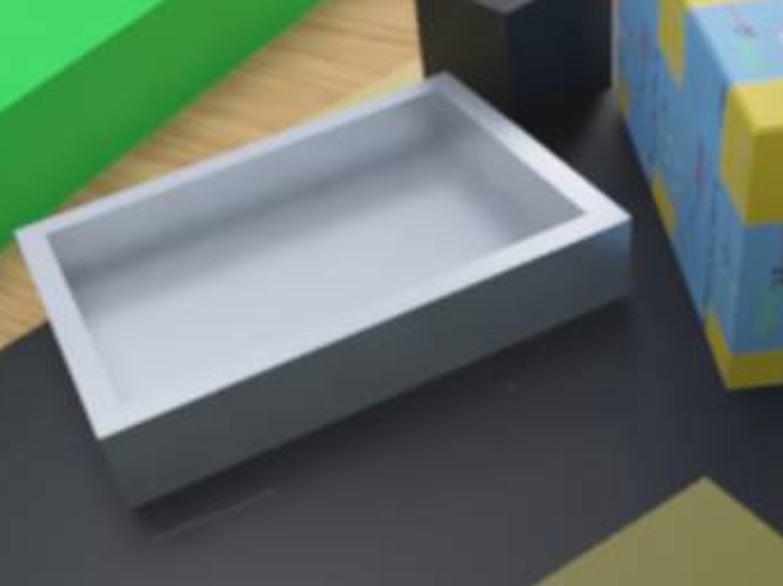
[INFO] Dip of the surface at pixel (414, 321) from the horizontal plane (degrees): 89°
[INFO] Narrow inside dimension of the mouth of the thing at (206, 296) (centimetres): 6.8 centimetres
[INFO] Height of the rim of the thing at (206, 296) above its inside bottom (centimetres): 1.4 centimetres
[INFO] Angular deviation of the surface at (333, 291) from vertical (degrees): 90°
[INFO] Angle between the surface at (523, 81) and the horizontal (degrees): 90°
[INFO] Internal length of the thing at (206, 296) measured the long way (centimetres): 10.4 centimetres
